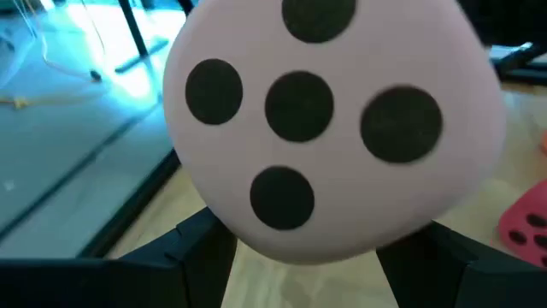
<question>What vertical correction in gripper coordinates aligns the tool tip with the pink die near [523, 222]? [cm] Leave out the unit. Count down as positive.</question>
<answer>11.6</answer>
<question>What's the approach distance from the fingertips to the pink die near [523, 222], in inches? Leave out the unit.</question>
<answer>6.5</answer>
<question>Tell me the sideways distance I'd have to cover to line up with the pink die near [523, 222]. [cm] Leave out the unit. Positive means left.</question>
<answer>-26.3</answer>
